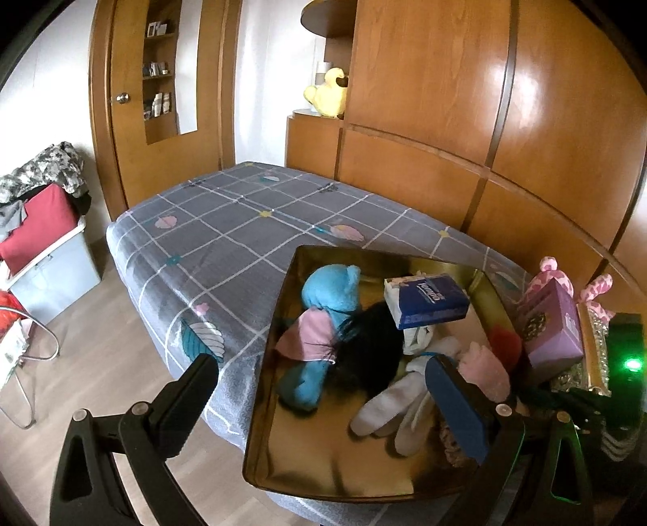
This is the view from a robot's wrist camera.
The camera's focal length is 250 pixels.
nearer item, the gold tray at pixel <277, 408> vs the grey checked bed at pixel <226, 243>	the gold tray
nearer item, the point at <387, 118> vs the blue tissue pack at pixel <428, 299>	the blue tissue pack at pixel <428, 299>
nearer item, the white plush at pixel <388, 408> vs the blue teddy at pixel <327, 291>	the white plush
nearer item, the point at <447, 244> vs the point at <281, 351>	the point at <281, 351>
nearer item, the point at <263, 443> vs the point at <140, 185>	the point at <263, 443>
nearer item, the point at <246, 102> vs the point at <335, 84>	the point at <335, 84>
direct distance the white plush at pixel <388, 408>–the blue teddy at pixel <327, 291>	12.3 cm
